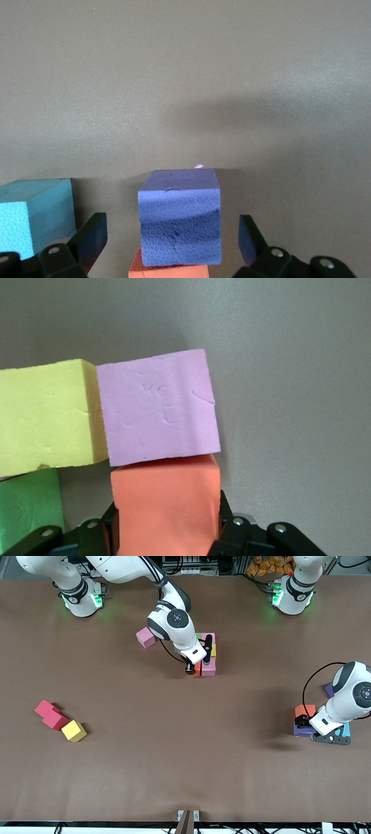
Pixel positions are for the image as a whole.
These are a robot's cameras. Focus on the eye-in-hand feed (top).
The purple block at pixel <180, 223> appears at a camera distance of 16.2 centimetres.
The range offset of pixel <236, 52> beyond pixel <158, 227> is 4.5 centimetres.
The depth of the blue block at pixel <34, 212> is 17.0 centimetres.
Pixel <3, 158> is at a depth of 22.3 centimetres.
A string stretched from pixel <337, 240> to the purple block at pixel <180, 223> would measure 17.1 centimetres.
Of pixel <337, 240> and pixel <19, 190>, the one sitting further away is pixel <337, 240>.
